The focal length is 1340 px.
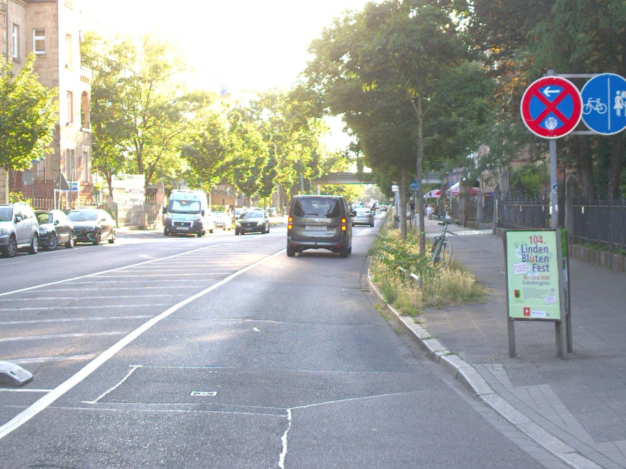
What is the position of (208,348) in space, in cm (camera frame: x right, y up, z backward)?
(-120, -130, -1531)

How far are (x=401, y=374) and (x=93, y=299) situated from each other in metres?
10.2

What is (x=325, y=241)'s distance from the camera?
1571 inches

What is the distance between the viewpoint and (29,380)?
1176 centimetres

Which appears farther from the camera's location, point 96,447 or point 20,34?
point 20,34

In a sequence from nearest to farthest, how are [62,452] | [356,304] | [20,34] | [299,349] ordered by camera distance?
[62,452] → [299,349] → [356,304] → [20,34]

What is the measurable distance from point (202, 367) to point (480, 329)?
4.95 meters

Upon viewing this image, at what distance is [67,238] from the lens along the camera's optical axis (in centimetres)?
4764

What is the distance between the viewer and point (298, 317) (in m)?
20.1

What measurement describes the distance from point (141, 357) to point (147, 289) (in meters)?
11.2

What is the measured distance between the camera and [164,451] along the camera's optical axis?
9068mm

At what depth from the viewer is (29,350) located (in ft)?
48.5

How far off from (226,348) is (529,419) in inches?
217

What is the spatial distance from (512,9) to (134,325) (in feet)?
48.2

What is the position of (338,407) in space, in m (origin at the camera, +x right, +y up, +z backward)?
(0.21, -1.45, -11.34)

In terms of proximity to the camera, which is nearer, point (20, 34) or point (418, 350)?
point (418, 350)

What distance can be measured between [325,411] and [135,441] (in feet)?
7.06

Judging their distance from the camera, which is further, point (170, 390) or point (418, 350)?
point (418, 350)

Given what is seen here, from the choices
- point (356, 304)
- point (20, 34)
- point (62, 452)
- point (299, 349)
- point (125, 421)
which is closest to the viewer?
point (62, 452)

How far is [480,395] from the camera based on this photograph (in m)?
11.9

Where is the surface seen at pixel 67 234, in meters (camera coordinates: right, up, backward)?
(-8.70, 0.00, -47.42)

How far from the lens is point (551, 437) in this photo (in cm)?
993

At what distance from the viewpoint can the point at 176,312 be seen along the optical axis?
20.5m
